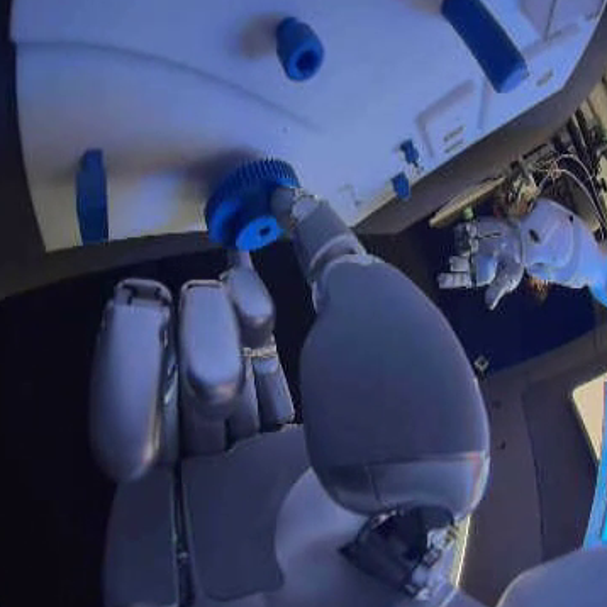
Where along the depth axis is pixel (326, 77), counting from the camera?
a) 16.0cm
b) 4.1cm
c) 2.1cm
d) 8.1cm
d

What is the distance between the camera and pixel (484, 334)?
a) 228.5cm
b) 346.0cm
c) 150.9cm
a

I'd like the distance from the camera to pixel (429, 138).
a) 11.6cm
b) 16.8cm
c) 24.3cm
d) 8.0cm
b

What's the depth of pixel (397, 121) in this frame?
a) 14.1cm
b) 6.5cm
a

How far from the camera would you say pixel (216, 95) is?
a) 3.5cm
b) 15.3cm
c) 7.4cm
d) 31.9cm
c

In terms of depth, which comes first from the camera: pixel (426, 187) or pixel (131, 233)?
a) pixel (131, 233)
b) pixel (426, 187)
a

